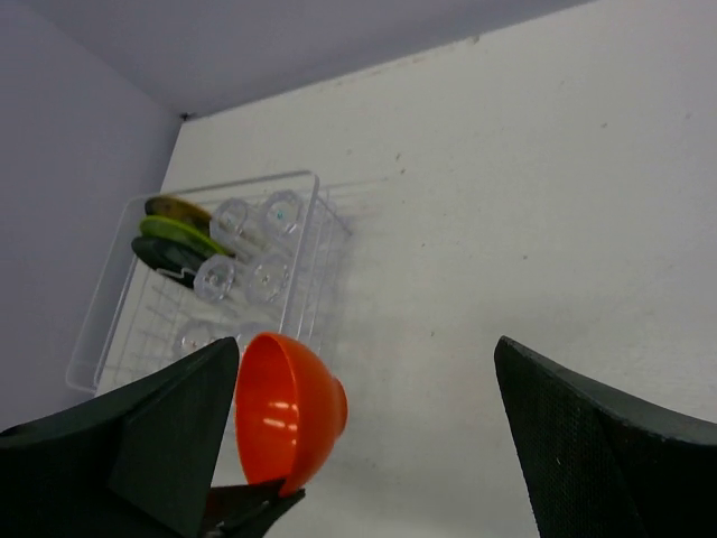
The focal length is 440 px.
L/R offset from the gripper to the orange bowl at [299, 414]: left 4 cm
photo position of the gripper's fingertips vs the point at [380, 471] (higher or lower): higher
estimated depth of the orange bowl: 27 cm
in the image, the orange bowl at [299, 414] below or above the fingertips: below
